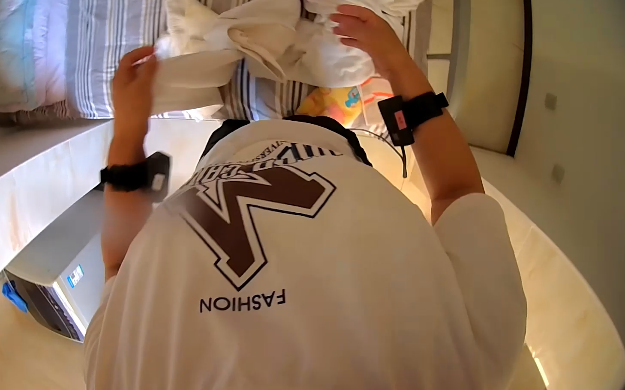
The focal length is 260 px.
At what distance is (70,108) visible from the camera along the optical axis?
25.16 inches

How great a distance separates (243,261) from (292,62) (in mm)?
645

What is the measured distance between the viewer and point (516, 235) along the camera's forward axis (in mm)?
518

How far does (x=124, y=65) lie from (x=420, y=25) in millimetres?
795

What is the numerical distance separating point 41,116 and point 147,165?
0.948m

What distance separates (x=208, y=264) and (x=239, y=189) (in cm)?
7.4

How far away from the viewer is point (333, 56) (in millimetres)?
641

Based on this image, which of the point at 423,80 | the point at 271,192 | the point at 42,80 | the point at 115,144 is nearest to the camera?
the point at 271,192

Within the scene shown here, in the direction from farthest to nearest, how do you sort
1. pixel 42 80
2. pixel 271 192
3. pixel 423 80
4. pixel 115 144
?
1. pixel 42 80
2. pixel 423 80
3. pixel 115 144
4. pixel 271 192

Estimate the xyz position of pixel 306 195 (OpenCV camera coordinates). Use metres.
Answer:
(-0.005, 0.001, 0.222)

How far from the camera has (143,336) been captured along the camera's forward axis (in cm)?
15.1

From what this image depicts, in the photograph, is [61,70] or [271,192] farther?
[61,70]

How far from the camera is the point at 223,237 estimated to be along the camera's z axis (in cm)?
20.4

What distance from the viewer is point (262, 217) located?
0.212 meters

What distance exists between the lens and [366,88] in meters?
0.781

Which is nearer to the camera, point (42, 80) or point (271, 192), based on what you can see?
point (271, 192)

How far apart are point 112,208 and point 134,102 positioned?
14.4 cm

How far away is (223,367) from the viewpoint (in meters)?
0.138

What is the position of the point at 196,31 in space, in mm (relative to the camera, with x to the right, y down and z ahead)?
(-320, -477, 596)

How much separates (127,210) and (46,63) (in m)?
0.864

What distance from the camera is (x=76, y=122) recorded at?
0.689m

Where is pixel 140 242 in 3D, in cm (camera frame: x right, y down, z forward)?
(-16.4, 4.8, 21.3)
